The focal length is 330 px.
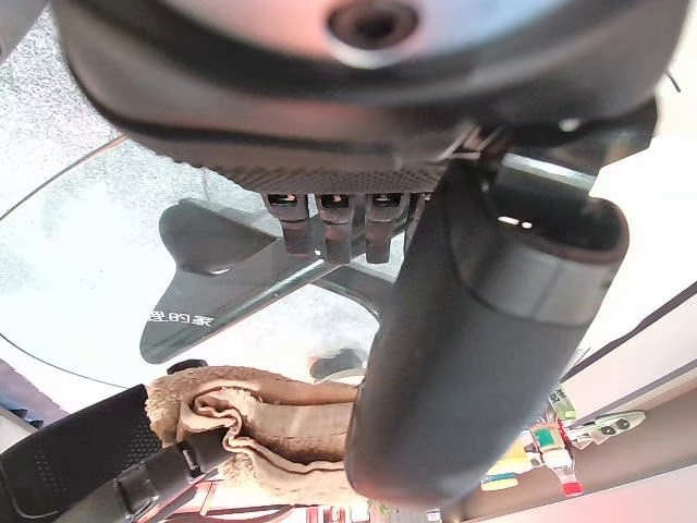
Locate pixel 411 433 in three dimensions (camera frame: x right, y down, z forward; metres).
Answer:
(0.011, 0.037, 0.078)

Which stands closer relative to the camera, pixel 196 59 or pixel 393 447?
pixel 196 59

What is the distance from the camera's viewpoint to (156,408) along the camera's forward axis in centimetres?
19.2

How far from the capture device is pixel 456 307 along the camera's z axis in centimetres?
6.0

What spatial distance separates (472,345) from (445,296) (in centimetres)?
1.0

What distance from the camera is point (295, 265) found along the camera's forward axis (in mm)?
441

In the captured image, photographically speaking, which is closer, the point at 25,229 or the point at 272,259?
the point at 272,259

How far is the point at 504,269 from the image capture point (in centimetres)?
5.4

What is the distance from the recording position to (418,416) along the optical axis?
0.075 m

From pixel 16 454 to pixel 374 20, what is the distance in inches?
12.09

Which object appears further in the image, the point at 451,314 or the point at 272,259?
the point at 272,259

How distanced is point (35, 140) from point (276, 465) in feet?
2.557

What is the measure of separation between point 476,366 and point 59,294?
1217mm

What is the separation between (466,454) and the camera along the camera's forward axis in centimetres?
7.8

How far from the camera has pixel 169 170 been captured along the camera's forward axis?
25.48 inches

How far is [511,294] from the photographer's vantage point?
0.180 ft

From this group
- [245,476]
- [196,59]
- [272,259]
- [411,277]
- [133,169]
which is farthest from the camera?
[133,169]

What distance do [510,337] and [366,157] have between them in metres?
0.042

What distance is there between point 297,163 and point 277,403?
167mm

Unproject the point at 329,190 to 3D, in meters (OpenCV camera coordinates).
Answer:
(-0.009, -0.023, 0.087)

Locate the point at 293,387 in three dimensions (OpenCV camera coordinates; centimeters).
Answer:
(-4.4, 6.7, 20.3)

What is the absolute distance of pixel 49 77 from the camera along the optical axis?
0.533 m

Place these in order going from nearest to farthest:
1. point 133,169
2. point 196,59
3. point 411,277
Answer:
point 196,59 < point 411,277 < point 133,169
